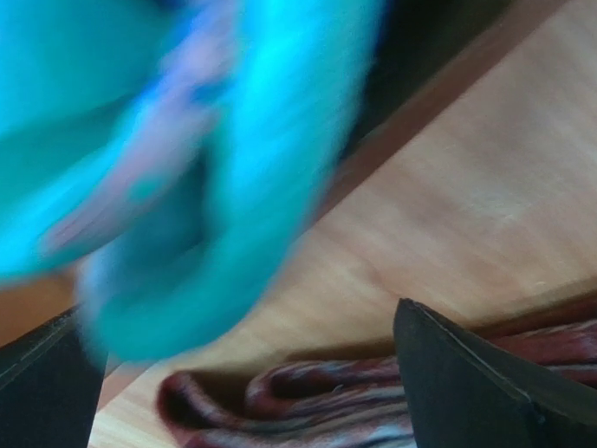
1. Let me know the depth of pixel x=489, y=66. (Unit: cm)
approximately 14.6 cm
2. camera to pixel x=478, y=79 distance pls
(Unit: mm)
approximately 148 mm
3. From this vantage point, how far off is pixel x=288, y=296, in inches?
approximately 7.8 in
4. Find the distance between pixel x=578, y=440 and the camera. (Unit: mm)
approximately 66 mm
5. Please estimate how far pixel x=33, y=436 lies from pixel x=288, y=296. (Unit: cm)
approximately 11.3 cm
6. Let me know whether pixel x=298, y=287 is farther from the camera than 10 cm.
yes
